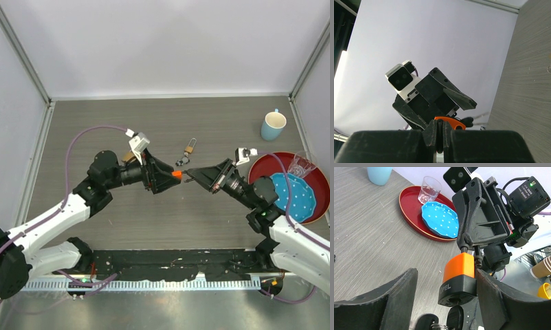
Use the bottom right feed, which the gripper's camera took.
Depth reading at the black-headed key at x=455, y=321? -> The black-headed key at x=455, y=321 is at a depth of 4.6 in.
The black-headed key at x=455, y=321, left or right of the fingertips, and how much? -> In the left-right direction, the black-headed key at x=455, y=321 is displaced from the claw by 0.3 in to the right.
